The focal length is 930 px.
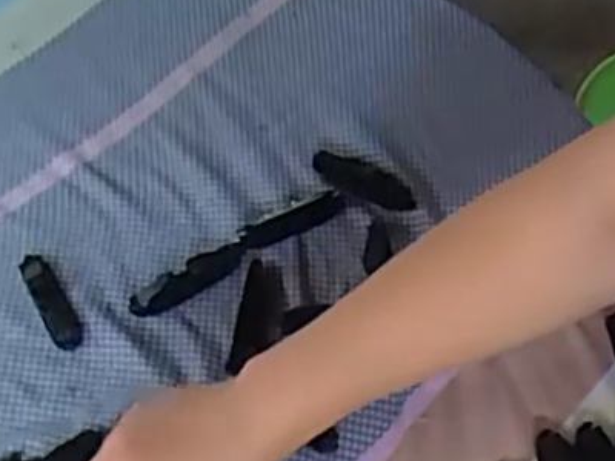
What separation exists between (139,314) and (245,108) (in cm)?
18.9

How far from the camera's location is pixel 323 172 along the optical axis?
66.8 cm

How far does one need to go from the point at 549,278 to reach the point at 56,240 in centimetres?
39.1

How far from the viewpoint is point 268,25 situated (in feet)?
2.524

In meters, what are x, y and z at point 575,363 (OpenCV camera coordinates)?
(0.166, 0.082, 0.559)

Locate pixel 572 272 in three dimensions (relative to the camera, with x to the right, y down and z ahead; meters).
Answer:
(0.113, 0.018, 0.389)

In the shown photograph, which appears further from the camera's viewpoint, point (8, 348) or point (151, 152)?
point (151, 152)

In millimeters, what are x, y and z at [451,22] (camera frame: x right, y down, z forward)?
(113, -163, 732)

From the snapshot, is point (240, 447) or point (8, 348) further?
point (8, 348)

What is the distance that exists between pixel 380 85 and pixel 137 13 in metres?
0.220

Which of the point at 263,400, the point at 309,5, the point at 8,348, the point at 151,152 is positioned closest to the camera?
the point at 263,400

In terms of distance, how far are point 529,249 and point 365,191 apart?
0.270m

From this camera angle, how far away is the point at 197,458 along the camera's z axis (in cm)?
46.6

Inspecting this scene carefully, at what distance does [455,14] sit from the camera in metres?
0.744

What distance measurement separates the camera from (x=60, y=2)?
829 millimetres

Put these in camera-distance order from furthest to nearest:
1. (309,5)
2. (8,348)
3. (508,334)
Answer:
(309,5), (8,348), (508,334)

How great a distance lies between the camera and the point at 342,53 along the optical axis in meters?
0.730

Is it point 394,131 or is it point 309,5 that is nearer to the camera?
point 394,131

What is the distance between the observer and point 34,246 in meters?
0.669

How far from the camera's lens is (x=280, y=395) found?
1.486ft

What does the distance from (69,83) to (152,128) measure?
2.95 inches

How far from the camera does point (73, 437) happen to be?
56.5 cm

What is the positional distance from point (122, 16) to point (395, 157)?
271 mm
